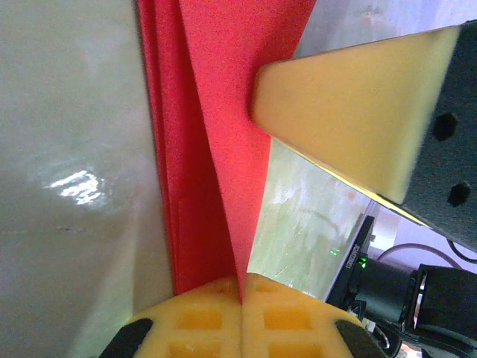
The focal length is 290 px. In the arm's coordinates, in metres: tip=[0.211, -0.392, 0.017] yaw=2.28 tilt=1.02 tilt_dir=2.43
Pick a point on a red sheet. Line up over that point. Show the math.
Red sheet: pixel (207, 50)
Spot straight below the gripper: (241, 270)
Gap right in the image ≈ -0.015 m
Gap up in the image ≈ 0.066 m
Image right, in the arm's axes = (cos(yaw), sin(yaw)) = (cos(2.28), sin(2.28)) = (-0.651, 0.759)
Image up, in the arm's axes = (-sin(yaw), cos(yaw)) = (-0.759, -0.651)
Move = gap right · image right + gap up · image up = -0.015 · (-0.651, 0.759) + 0.066 · (-0.759, -0.651) = (-0.040, -0.054) m
New position = tip + move = (0.211, -0.392) + (-0.040, -0.054) = (0.171, -0.446) m
Length of the move = √((-0.040)² + (-0.054)²) = 0.067 m
Already lined up (within 0.02 m)? 0.067 ≥ 0.02, so no
